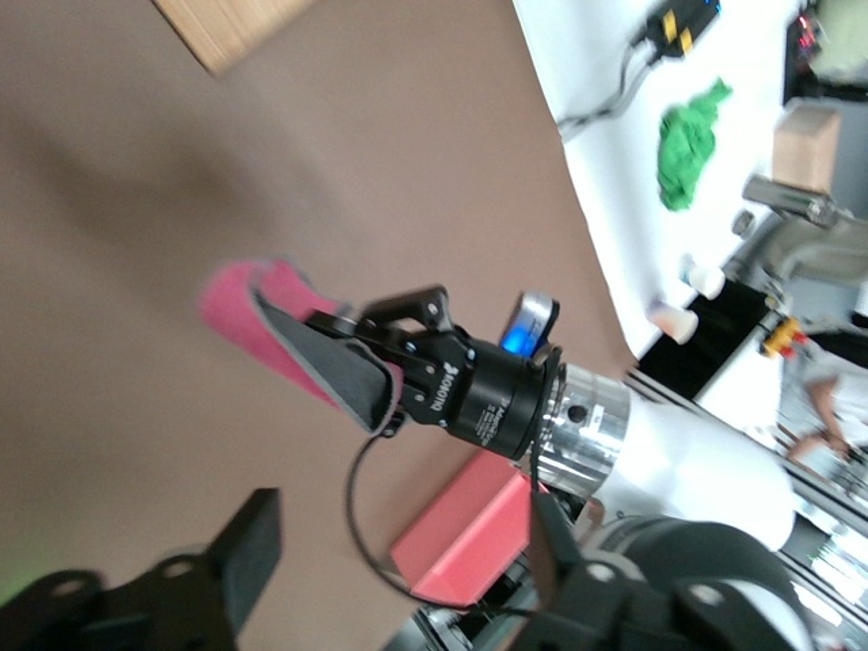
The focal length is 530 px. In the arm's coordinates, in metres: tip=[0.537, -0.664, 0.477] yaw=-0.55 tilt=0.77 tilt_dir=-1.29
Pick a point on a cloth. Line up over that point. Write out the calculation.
Cloth: pixel (293, 347)
Spot straight below the gripper: (127, 176)
Error right in the image ≈ 0.028 m
Error up in the image ≈ -0.034 m
Image right, in the arm's axes = (cos(yaw), sin(yaw)) = (cos(-0.55), sin(-0.55)) = (0.853, -0.523)
Image up, in the arm's axes = (-sin(yaw), cos(yaw)) = (0.523, 0.853)
Move = error right × image right + error up × image up = 0.028 × (0.853, -0.523) + (-0.034) × (0.523, 0.853) = (0.006, -0.044) m
Target = tip + move = (0.537, -0.664) + (0.006, -0.044) = (0.543, -0.708) m
Distance to move = √(0.006² + (-0.044)²) = 0.044 m
Lined up already (within 0.02 m)? 0.044 ≥ 0.02, so no
